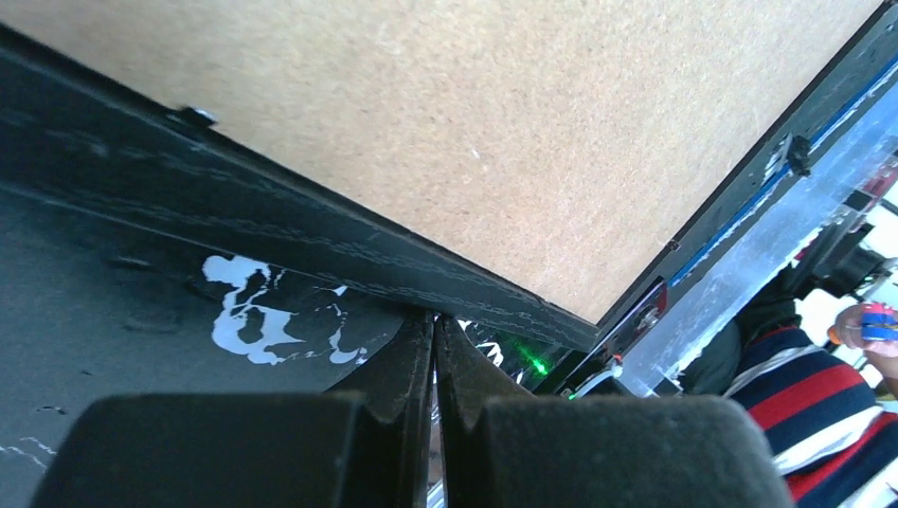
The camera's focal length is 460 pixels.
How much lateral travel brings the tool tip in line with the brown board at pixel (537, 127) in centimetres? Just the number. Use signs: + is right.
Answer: 2.7
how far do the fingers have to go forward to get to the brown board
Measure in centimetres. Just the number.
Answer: 1.8
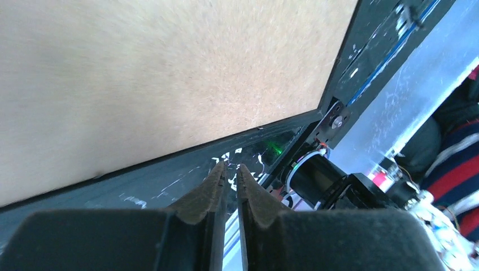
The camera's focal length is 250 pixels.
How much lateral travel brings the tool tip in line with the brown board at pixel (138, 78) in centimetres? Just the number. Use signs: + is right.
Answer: -5.3
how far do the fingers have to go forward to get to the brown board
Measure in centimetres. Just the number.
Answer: 3.3
